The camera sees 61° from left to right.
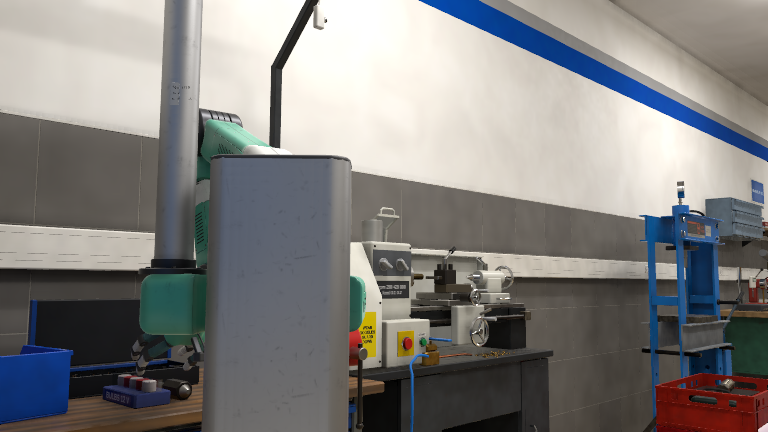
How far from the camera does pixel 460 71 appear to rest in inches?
119.53

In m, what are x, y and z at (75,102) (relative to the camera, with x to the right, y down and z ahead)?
(-0.843, -0.310, 1.789)

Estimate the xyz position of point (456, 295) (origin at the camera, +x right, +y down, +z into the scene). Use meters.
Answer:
(0.251, 0.275, 2.265)

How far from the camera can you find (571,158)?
12.229 feet

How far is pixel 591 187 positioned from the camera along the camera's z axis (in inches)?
152.60

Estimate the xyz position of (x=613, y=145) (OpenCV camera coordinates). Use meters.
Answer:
(1.445, -0.444, 4.120)

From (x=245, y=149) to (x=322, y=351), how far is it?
1.408 feet

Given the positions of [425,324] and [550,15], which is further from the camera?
[550,15]

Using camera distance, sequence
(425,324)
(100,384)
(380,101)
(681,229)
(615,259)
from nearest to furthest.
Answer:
1. (100,384)
2. (425,324)
3. (380,101)
4. (681,229)
5. (615,259)

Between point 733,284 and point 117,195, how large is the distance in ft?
17.393

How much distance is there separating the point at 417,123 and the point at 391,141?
0.189 metres

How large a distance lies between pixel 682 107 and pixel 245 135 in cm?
461.1

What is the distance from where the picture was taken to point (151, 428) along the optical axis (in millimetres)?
1239

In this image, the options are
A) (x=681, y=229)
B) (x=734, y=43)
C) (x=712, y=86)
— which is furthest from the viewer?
(x=712, y=86)

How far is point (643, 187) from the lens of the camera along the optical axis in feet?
14.441

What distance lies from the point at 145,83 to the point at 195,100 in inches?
44.71

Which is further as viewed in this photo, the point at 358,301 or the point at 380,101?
the point at 380,101

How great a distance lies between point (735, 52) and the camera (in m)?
5.138

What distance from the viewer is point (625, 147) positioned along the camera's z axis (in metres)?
4.242

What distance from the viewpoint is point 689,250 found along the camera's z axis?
12.629 feet

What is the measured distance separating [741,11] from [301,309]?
4.577m

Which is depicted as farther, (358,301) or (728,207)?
(728,207)

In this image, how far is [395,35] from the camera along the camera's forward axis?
2.733 m
